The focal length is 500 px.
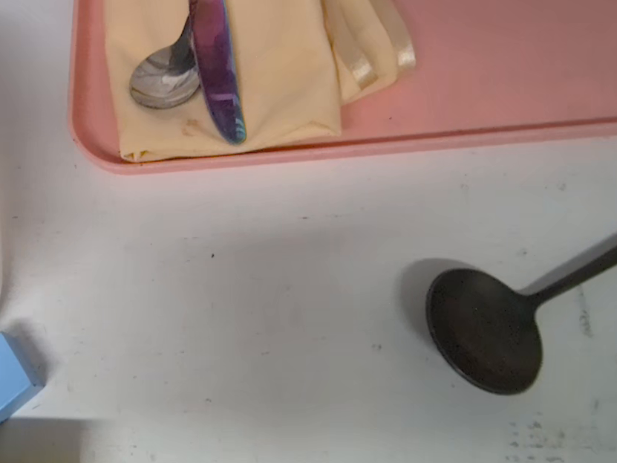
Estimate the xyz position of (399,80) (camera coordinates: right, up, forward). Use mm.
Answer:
(40, 68, 278)

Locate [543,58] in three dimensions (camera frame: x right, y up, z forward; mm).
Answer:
(104, 75, 290)

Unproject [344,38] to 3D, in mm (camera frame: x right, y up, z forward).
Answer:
(13, 84, 260)

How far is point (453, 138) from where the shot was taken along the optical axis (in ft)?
0.855

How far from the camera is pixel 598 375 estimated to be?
0.239 m

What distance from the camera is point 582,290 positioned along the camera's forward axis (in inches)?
9.90

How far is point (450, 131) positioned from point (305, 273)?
9.5 cm

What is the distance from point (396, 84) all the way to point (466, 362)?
132mm

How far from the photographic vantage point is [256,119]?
24.6 centimetres

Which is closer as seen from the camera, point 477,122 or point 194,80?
point 194,80

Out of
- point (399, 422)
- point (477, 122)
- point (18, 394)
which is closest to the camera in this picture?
point (18, 394)

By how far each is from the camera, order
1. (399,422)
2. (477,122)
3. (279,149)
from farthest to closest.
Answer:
(477,122) > (279,149) > (399,422)

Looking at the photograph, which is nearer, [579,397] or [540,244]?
[579,397]

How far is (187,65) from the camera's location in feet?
0.842

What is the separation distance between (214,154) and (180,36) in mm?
74

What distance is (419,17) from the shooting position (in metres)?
0.292

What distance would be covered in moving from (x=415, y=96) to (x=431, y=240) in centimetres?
6.9

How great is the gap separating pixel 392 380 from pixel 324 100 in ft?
0.385

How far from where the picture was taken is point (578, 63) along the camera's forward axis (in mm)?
291

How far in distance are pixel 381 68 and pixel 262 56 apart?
56mm

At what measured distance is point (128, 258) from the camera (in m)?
0.229

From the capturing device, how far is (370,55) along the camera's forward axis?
259 mm

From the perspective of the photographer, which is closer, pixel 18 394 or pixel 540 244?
pixel 18 394
